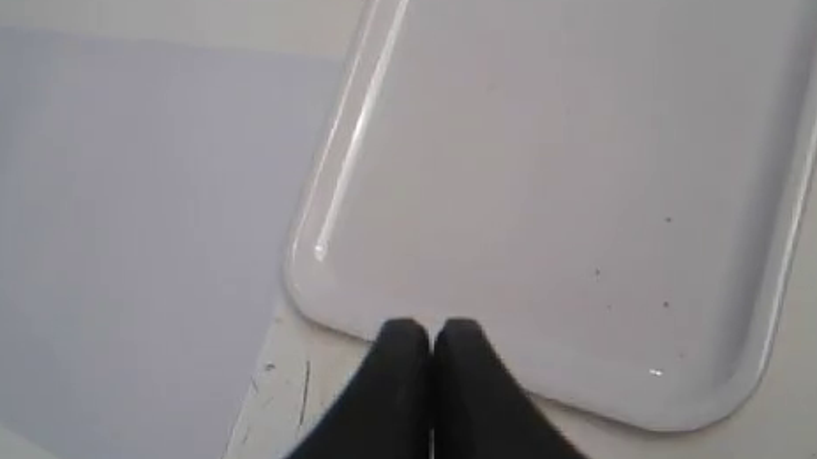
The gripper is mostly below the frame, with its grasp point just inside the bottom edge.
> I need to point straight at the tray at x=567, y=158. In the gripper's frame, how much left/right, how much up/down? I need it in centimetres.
Right: 6 centimetres, then down: 3 centimetres
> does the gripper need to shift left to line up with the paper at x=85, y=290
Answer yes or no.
Yes
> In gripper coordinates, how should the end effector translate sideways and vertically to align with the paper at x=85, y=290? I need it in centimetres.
Left: 16 centimetres, then down: 12 centimetres
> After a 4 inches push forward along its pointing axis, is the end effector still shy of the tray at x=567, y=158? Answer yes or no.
Yes
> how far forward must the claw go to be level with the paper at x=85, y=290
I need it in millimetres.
Roughly 286 millimetres
